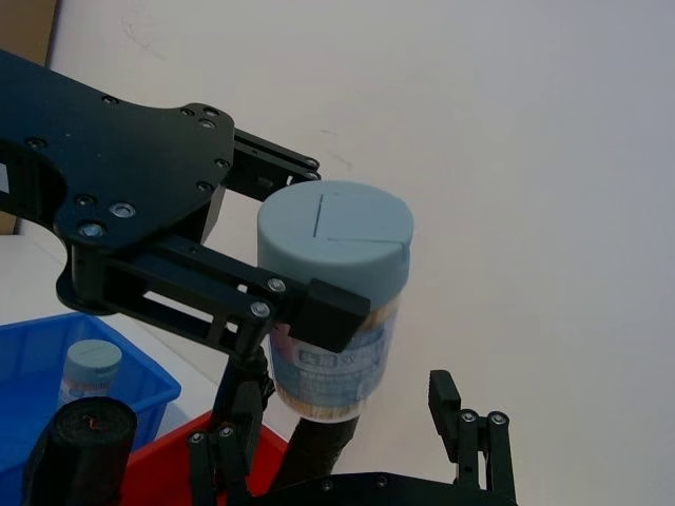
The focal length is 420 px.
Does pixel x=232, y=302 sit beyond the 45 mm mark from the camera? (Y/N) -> Y
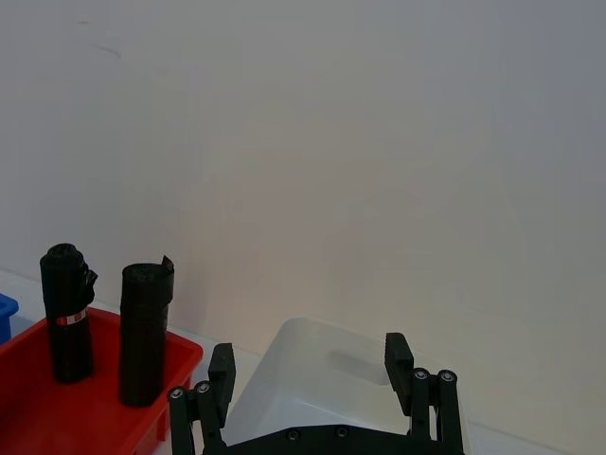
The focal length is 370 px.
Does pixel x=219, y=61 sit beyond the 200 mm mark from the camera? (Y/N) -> Y
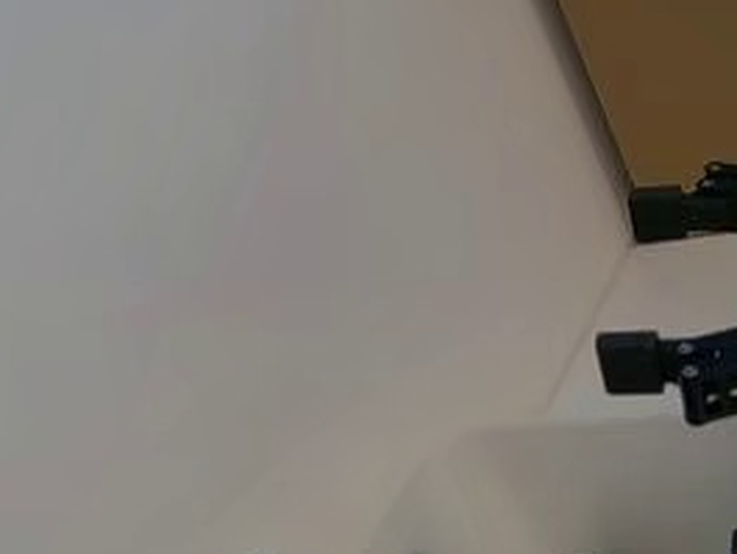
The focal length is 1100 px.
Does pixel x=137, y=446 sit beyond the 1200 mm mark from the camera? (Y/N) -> N
